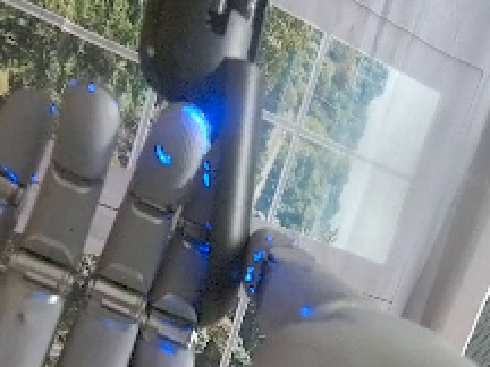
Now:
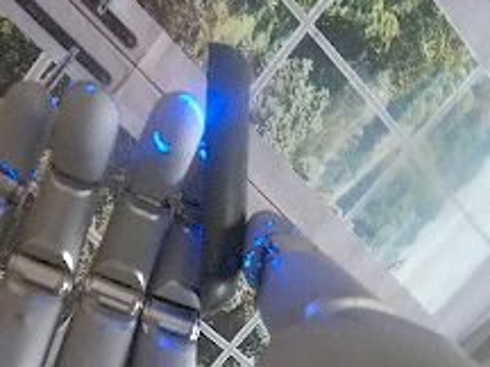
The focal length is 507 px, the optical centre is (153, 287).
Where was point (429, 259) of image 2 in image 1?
[359, 217]
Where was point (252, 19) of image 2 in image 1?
[109, 86]
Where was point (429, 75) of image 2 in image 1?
[286, 61]
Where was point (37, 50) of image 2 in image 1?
out of view
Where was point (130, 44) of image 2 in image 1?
hidden
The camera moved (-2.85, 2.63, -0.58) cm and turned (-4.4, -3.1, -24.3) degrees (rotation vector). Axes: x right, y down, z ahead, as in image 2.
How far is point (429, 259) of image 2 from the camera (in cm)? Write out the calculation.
In image 1: (359, 217)
Lens distortion: small, but non-square pixels can throw off triangulation
Depth: about 66.8 cm
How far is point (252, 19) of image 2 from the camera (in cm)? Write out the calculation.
In image 1: (109, 86)
Lens distortion: small, but non-square pixels can throw off triangulation
Depth: about 54.6 cm
